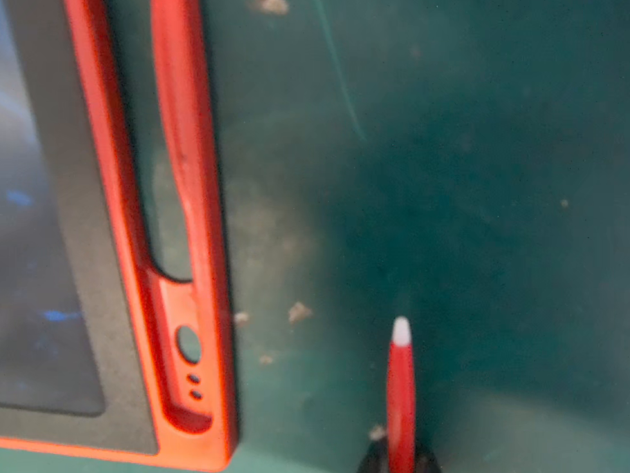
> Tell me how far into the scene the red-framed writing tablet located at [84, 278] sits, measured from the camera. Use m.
Its depth is about 0.087 metres.
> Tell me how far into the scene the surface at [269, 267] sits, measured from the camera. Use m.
Its depth is about 0.081 metres.
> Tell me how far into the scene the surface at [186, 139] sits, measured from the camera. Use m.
Its depth is about 0.072 metres.
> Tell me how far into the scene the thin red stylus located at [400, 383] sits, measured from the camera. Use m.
Its depth is about 0.081 metres.
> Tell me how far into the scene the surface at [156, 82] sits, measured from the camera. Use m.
Its depth is about 0.071 metres.
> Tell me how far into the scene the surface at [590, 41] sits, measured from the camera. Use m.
Its depth is about 0.055 metres.
